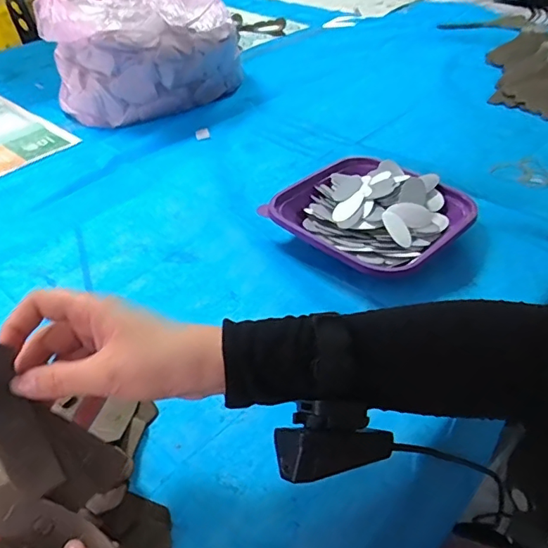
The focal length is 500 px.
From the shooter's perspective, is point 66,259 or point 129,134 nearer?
point 66,259

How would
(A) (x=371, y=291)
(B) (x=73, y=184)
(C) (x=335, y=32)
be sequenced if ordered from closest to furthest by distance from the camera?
(A) (x=371, y=291) < (B) (x=73, y=184) < (C) (x=335, y=32)

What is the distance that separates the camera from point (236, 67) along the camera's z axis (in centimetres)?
86.7

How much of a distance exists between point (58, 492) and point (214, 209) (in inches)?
14.95

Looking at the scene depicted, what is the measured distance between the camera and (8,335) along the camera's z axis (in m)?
0.286

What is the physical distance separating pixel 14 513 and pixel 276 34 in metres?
1.059

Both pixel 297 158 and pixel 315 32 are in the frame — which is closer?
pixel 297 158

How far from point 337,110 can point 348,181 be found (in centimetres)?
26.6

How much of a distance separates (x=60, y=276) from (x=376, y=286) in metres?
0.325

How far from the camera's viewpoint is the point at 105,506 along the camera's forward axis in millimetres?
321

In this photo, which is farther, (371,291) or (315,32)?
(315,32)

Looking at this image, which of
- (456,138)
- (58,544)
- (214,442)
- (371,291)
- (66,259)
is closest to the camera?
(58,544)

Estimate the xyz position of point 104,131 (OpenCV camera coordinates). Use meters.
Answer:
(-0.255, -0.213, 0.759)

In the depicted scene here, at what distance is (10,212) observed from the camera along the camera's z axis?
1.969 ft

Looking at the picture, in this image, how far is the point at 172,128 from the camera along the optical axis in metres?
0.764

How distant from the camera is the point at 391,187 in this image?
0.558 m

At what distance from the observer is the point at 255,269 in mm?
519

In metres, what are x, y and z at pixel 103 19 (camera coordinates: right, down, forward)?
(-0.229, -0.341, 0.685)

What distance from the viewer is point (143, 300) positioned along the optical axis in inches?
19.65

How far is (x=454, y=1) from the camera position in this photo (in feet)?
4.260

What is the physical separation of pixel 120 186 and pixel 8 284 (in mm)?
199

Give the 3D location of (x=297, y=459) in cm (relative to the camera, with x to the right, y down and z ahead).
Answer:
(1.4, 10.7, 28.3)

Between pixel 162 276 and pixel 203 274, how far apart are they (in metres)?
0.043
